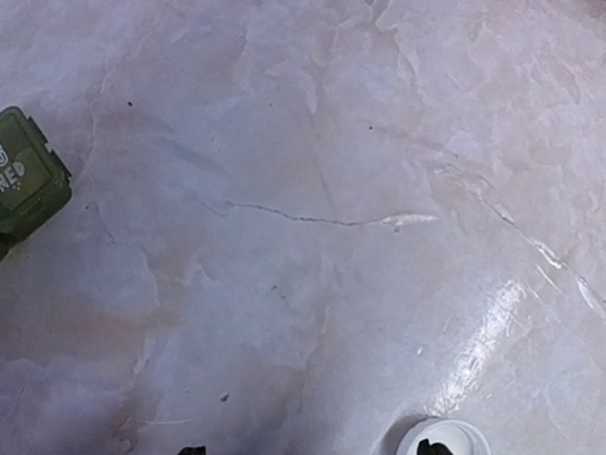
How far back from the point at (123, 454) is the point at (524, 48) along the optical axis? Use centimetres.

7.1 centimetres

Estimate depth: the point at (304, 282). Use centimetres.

15.1 centimetres

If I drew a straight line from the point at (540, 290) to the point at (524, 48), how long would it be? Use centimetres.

12.0 centimetres

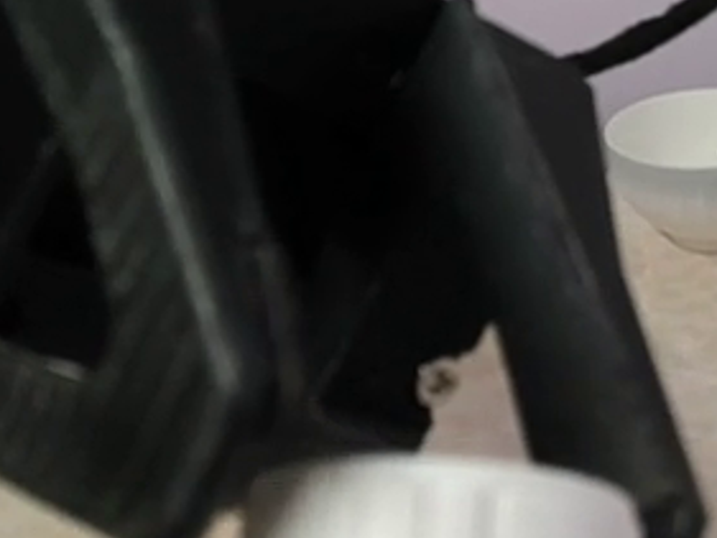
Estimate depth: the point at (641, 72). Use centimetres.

86.2 centimetres

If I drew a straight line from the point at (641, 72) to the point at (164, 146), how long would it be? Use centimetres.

80.4 centimetres

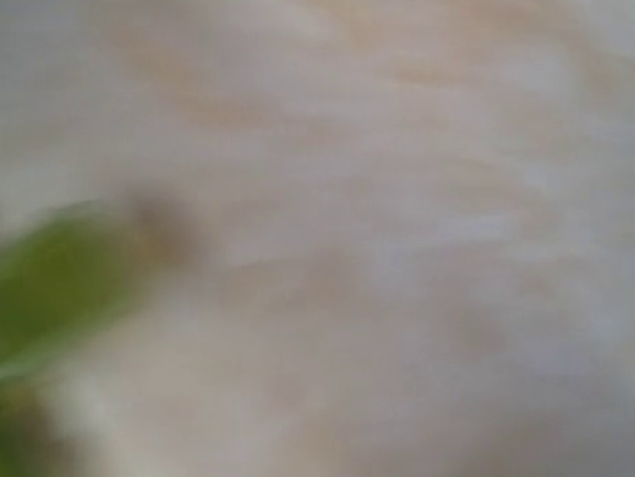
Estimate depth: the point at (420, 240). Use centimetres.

17.6 centimetres

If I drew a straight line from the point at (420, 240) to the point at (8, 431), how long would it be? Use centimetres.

11.0 centimetres

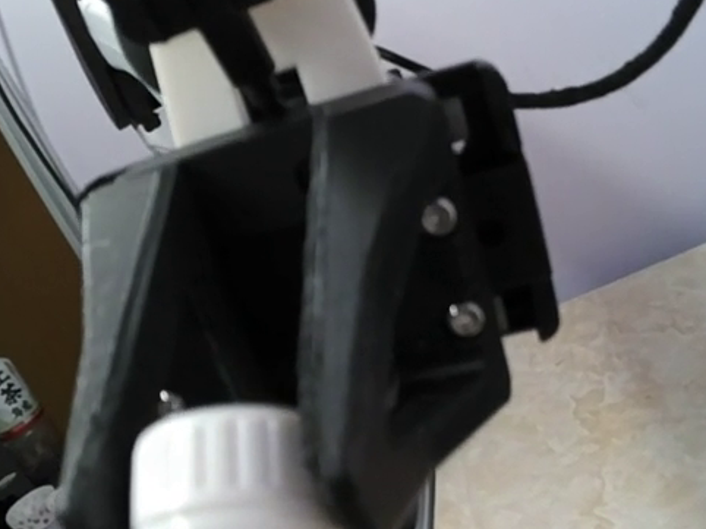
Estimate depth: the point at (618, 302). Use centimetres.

68.6 centimetres

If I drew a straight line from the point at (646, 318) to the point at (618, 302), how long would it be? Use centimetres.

5.2 centimetres

